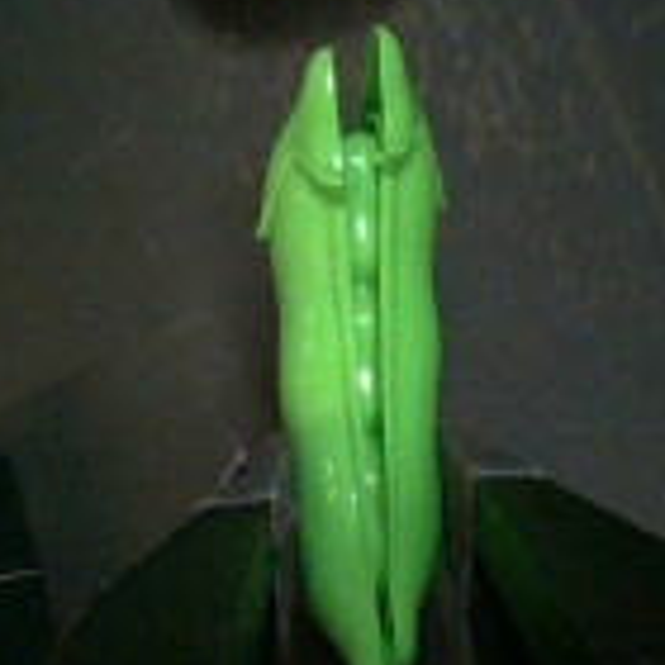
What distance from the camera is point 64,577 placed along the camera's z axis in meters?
0.172

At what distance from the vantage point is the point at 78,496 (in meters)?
0.174

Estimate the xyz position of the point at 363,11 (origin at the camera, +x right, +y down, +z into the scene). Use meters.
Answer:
(0.008, -0.059, 0.185)

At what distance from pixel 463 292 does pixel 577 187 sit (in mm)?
34

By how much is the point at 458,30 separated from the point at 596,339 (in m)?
0.065

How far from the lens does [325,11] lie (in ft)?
0.609

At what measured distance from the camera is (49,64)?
18.6 cm

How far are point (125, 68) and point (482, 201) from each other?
9.0 cm

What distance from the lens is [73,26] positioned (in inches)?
7.35

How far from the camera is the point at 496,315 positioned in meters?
0.177

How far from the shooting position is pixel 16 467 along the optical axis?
17.6 cm

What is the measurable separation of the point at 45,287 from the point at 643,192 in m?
0.145

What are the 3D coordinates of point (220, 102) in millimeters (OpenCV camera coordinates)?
(-27, -42, 184)

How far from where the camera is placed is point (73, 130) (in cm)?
18.4

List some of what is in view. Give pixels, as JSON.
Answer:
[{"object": "peas", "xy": [353, 344]}]
